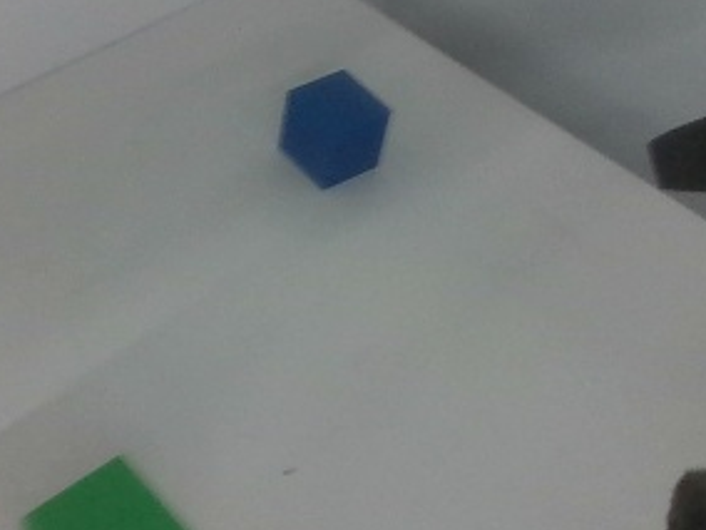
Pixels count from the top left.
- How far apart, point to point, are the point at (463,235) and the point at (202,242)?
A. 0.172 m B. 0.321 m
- A.
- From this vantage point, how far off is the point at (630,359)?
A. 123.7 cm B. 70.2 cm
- B.
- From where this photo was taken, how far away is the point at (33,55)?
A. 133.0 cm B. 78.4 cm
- B.
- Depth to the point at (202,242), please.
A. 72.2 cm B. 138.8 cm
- A.
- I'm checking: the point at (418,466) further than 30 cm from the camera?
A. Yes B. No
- A.
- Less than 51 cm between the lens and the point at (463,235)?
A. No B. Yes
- A.
